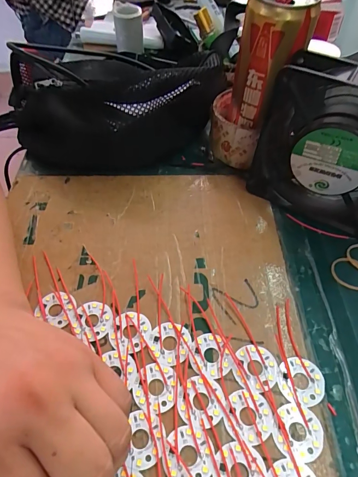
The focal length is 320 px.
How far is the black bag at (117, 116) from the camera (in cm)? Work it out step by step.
Endpoints: (11, 78), (225, 87)
Actual span: about 22.7 cm
Span in pixels = sqrt((225 - 11)^2 + (87 - 78)^2) = 214 px
Distance from the camera = focal length * actual span / span in pixels = 320 * 22.7 / 214 = 33.9 cm
